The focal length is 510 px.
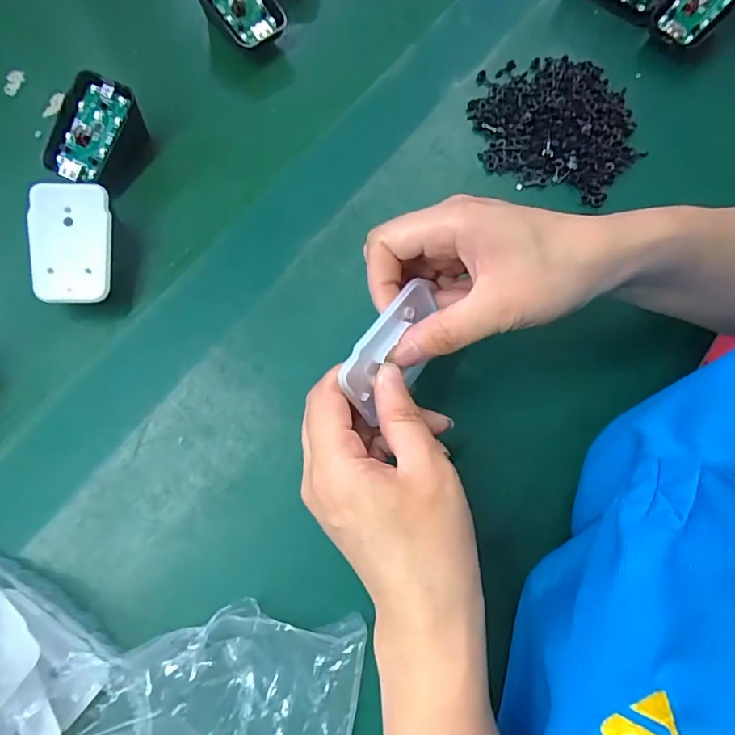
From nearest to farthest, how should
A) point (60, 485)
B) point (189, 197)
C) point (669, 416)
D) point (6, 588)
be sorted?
point (669, 416), point (6, 588), point (60, 485), point (189, 197)

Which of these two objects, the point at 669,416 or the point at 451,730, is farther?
the point at 669,416

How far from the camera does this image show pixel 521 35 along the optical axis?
0.395 m

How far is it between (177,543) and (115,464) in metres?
0.057

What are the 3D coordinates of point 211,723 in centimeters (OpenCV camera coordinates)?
(-7.6, 17.3, 24.8)

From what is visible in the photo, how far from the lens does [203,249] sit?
0.341m

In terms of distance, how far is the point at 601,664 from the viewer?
17.3 cm

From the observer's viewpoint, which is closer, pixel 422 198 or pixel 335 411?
pixel 335 411

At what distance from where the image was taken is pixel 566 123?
0.361 metres

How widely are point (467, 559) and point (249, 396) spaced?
0.544 feet

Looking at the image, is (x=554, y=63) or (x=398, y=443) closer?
(x=398, y=443)

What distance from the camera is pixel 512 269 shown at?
0.222 meters

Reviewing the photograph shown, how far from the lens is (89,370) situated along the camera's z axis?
0.305 metres

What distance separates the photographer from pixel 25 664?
23.8cm

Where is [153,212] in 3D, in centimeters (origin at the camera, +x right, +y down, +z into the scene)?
(-14.4, -10.4, 34.3)

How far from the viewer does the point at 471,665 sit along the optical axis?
191mm

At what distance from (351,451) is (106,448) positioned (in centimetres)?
16.6

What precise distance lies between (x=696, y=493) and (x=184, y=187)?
0.338m

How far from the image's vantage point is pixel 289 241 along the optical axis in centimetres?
34.9

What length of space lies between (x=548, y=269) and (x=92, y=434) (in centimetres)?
26.0

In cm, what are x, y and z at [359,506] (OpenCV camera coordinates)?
(-0.3, 5.4, 19.7)

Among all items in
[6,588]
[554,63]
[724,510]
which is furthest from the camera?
[554,63]

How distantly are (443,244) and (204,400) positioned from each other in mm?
169
